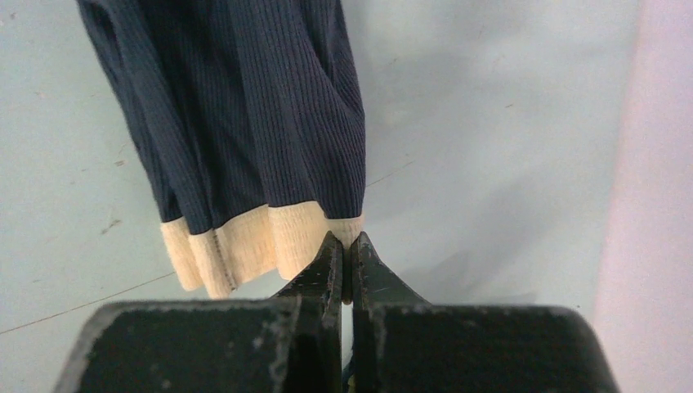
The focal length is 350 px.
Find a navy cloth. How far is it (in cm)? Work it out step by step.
Pixel: (230, 71)
Endpoints: (126, 118), (359, 93)
Apparent size = sqrt((359 - 126)**2 + (118 - 93)**2) = 234 px
Real size ~ 9.8 cm
Depth = focal length * real size / apparent size = 350 * 9.8 / 234 = 14.7 cm
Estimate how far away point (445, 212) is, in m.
0.27
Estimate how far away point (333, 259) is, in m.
0.11
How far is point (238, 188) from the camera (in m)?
0.17
